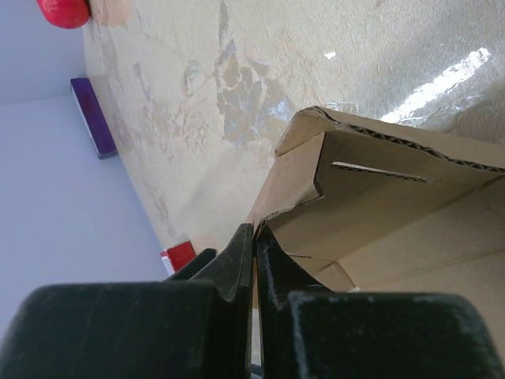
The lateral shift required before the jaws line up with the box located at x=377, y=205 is 57 mm to the right.
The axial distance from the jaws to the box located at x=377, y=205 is 8 mm.
